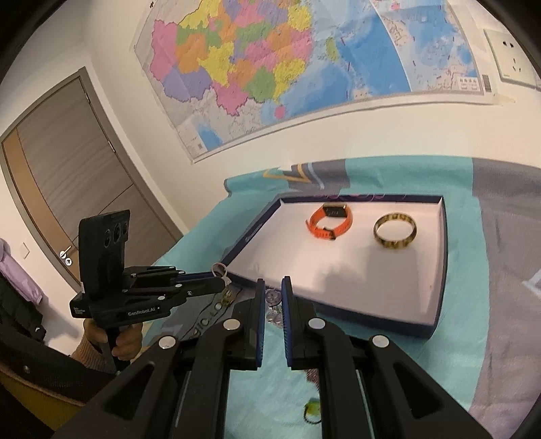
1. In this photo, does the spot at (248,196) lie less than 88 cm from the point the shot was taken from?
Yep.
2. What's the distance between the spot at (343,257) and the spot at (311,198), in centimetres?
Approx. 14.0 cm.
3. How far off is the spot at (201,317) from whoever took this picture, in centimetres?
Approx. 28.6 cm.
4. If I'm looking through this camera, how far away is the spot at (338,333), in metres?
Approx. 0.068 m.
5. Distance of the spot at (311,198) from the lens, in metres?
Approx. 0.360 m.
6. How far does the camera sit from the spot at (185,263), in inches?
Approx. 17.4 in.
